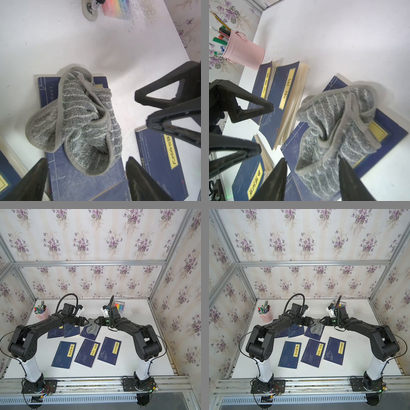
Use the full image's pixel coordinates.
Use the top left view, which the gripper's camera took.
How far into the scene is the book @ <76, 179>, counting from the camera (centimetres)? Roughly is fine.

17 centimetres

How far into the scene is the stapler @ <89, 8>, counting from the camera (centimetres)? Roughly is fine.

24 centimetres

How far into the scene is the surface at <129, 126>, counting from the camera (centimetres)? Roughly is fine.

26 centimetres

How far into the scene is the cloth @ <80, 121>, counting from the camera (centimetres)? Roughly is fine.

14 centimetres

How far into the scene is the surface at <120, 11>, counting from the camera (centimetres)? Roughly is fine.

29 centimetres

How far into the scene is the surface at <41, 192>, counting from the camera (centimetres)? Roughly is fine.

8 centimetres

